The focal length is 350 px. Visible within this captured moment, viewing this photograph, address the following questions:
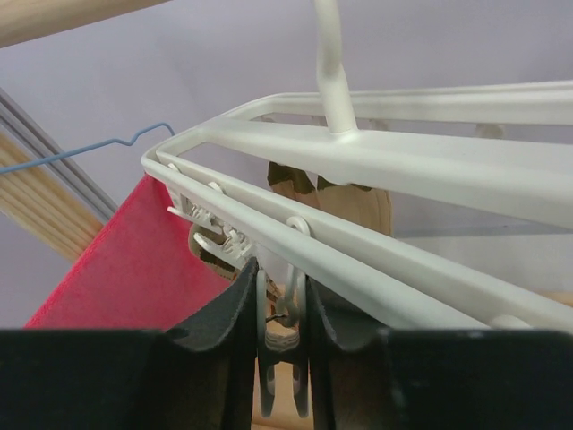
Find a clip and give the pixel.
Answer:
[285,345]

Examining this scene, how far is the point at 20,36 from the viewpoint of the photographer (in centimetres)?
18.3

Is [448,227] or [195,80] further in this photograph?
[448,227]

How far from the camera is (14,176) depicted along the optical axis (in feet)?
0.944

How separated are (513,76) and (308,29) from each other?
25.8 cm

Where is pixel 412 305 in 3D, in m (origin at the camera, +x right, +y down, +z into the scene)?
(0.034, 0.024, 0.092)

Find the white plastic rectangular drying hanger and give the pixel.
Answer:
[403, 166]

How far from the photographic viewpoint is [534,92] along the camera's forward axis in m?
0.164

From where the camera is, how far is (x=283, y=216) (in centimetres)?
15.1

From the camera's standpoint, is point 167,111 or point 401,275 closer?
point 401,275

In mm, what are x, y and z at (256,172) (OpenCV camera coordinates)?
(-50, -76, 618)

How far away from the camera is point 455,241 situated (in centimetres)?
63.7

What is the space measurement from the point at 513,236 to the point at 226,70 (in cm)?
55.3

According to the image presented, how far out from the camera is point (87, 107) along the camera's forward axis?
0.568 meters

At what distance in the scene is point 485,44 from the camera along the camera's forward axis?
402 mm

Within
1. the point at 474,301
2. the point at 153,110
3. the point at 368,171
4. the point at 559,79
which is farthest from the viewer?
the point at 153,110

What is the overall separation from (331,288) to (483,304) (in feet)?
0.143

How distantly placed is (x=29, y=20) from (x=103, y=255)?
23.3 cm

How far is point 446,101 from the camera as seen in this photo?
7.25 inches
